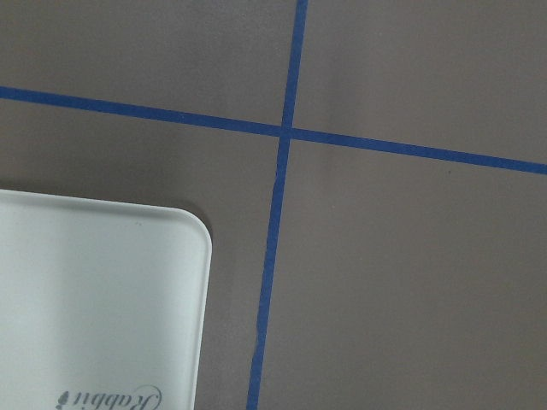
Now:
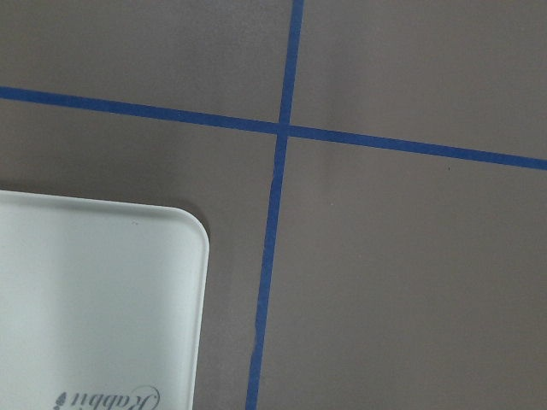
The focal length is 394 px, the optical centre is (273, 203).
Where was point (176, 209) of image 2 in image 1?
[179, 210]
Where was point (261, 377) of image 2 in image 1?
[262, 377]
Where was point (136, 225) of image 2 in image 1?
[139, 225]
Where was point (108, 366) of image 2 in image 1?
[110, 366]
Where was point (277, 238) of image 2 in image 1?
[279, 240]
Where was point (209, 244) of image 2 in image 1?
[212, 245]
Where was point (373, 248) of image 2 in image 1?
[374, 251]
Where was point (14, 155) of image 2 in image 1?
[18, 155]
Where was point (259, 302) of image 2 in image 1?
[260, 303]
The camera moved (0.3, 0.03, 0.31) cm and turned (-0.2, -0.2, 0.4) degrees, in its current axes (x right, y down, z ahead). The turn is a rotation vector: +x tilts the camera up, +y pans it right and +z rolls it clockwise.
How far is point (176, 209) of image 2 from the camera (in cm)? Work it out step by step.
Same point in image 1: (179, 210)
Lens distortion: small
Corrected for the turn = (179, 210) rotated by (0.2, 0.2, -0.4) degrees = (181, 209)
Shift in x = 181 - 176 = 5 px, too small to triangulate
Depth by eye ≈ 34.2 cm
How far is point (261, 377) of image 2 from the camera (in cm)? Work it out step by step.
Same point in image 1: (262, 377)
Lens distortion: small
Corrected for the turn = (262, 377) rotated by (0.2, 0.2, -0.4) degrees = (265, 375)
Shift in x = 265 - 261 = 4 px, too small to triangulate
Depth by eye ≈ 36.2 cm
